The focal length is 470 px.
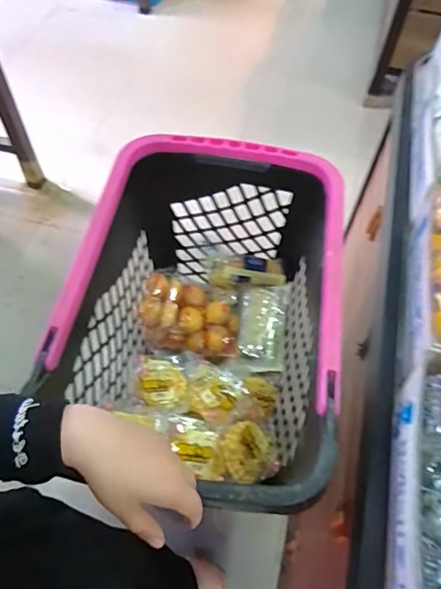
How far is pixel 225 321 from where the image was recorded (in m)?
0.93

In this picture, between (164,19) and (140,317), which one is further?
(164,19)

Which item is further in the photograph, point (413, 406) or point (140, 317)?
point (140, 317)

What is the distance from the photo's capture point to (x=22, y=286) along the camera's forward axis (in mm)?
1650

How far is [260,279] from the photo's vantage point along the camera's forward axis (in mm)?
945

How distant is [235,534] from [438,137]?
1.04m

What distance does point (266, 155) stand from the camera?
2.654 ft

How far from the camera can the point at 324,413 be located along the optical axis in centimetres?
55.3

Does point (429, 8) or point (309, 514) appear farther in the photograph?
point (429, 8)

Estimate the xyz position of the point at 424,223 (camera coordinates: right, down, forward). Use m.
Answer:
(0.316, -0.111, 0.725)

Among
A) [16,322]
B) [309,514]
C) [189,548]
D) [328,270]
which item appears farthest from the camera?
[16,322]

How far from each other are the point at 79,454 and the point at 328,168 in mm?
601

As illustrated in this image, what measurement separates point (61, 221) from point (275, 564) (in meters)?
1.37

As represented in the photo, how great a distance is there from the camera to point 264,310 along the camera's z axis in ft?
3.02

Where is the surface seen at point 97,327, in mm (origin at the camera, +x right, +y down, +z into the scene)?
(-187, 50, 714)

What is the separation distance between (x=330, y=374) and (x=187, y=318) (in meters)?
0.39

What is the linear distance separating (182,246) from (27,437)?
2.360 feet

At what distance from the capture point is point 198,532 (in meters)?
1.19

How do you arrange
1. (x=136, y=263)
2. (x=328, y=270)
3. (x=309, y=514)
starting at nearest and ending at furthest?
(x=328, y=270) → (x=136, y=263) → (x=309, y=514)

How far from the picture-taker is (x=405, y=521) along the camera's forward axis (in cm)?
49.0

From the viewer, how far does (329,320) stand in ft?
2.05

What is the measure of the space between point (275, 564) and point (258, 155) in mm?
1003

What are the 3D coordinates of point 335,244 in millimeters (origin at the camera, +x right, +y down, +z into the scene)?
(169, -72, 684)
